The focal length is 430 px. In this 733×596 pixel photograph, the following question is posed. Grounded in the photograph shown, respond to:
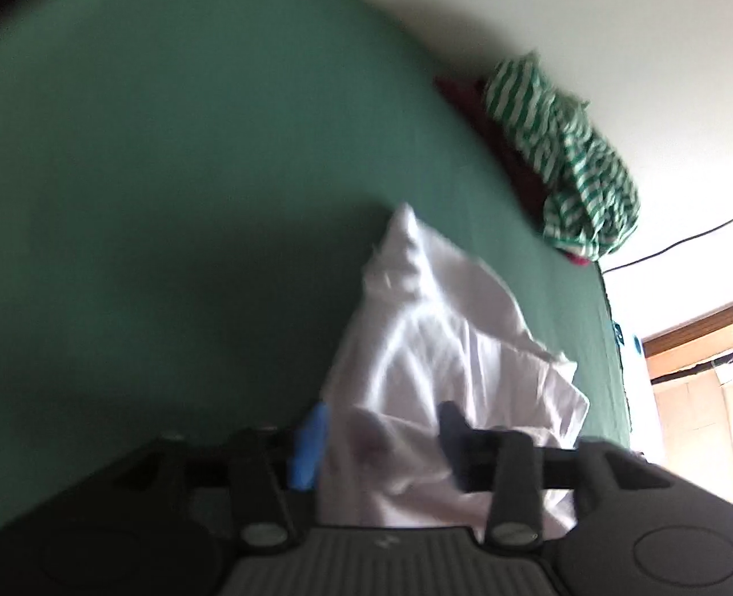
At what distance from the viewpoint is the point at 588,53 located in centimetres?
51.8

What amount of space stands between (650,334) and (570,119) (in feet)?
3.656

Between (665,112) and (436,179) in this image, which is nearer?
(436,179)

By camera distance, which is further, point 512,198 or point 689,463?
point 689,463

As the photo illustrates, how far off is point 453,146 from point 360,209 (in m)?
0.207

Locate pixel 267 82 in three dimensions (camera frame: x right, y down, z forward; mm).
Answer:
(-75, -161, 283)

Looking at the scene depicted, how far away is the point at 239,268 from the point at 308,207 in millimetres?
71

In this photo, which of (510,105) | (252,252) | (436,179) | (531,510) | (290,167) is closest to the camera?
(531,510)

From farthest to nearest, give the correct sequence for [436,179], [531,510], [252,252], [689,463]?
1. [689,463]
2. [436,179]
3. [252,252]
4. [531,510]

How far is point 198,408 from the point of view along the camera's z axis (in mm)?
173

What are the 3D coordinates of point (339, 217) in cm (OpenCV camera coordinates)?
(-1.8, -5.3, 28.0)

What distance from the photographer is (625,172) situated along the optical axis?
584 mm

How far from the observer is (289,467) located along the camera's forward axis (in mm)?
96

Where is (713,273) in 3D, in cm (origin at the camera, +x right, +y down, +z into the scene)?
(101.9, -8.1, 95.1)

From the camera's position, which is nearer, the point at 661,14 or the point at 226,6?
the point at 226,6

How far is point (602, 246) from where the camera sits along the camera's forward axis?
0.567 m

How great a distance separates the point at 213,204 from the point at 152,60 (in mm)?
117

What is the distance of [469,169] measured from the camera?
0.446 m

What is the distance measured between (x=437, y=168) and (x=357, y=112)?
9.9cm

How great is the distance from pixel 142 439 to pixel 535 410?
241 millimetres

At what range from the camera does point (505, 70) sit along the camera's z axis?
1.614 ft

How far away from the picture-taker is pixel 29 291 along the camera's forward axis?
5.39 inches

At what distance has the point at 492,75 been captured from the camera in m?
0.508
